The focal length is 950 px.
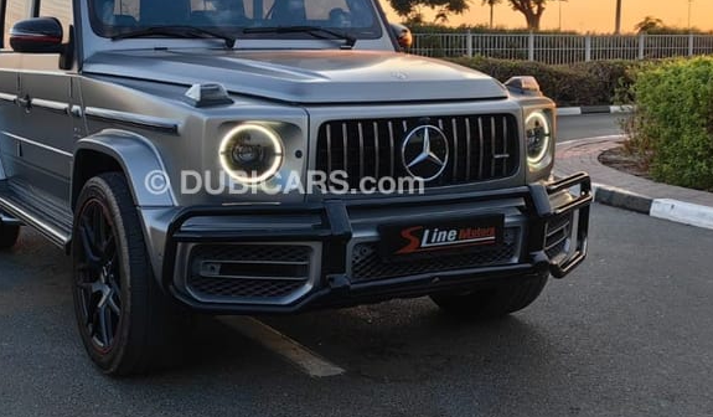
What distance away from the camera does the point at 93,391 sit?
12.2 feet

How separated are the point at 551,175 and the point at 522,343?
82cm

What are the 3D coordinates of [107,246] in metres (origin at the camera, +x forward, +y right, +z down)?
(3.83, -1.02, 0.15)

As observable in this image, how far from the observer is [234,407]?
3618 mm

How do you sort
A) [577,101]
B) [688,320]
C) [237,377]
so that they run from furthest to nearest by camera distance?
[577,101] > [688,320] > [237,377]

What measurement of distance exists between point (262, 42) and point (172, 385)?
65.7 inches

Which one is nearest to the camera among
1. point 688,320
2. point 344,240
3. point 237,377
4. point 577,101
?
point 344,240

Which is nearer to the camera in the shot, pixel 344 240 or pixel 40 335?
pixel 344 240

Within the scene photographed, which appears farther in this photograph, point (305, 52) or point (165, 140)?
point (305, 52)

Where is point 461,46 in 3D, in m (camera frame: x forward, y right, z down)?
(23.25, 2.54, -3.93)

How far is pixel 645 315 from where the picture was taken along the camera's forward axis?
5.01 metres

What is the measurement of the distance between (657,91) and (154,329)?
696cm

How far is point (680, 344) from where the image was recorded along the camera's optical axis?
4553 mm

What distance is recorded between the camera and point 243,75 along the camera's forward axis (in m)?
3.63

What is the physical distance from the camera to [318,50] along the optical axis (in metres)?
4.50

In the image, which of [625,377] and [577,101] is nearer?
[625,377]

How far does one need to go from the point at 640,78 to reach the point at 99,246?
7.24 metres

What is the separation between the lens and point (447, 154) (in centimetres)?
364

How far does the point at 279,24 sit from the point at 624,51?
2289 centimetres

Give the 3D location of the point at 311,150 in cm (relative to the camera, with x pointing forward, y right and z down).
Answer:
(336, -16, -20)

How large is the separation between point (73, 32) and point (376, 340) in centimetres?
202

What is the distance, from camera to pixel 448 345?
14.4 feet

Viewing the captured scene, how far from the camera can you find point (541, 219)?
377 centimetres
